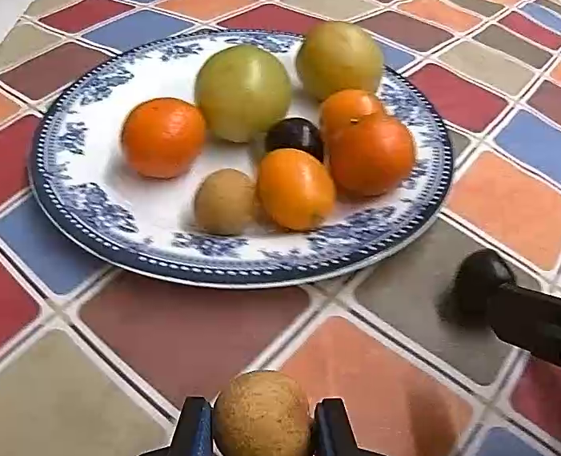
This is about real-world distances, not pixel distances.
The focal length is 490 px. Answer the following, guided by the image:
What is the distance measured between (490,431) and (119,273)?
157mm

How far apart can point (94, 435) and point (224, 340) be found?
0.058 m

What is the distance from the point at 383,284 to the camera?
7.78 inches

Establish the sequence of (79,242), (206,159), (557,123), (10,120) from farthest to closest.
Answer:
(557,123) > (10,120) > (206,159) > (79,242)

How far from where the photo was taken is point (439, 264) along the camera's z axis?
8.15 inches

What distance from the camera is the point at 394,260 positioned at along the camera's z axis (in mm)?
207

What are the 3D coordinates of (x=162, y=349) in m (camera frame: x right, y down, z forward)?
(-0.043, 0.044, 0.172)

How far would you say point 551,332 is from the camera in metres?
0.121

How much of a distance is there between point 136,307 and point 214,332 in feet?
0.107

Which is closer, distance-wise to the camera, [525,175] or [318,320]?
[318,320]

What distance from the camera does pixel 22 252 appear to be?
19.9 cm

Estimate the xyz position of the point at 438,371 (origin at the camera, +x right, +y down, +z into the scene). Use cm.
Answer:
(6.0, 5.2, 17.2)

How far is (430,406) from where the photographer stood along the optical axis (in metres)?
0.162

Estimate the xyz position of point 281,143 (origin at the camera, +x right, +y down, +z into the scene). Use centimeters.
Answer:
(0.0, -3.8, 22.3)

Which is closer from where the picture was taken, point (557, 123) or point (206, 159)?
point (206, 159)

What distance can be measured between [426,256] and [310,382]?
8.1 centimetres

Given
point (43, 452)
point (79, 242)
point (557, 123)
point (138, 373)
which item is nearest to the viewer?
point (43, 452)

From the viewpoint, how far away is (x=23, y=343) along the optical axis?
169 mm

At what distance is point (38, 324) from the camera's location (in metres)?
0.175

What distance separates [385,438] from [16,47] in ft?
1.267

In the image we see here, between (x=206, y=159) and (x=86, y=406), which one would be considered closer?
(x=86, y=406)

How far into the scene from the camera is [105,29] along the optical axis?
1.182 ft

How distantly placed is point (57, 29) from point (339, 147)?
296 millimetres
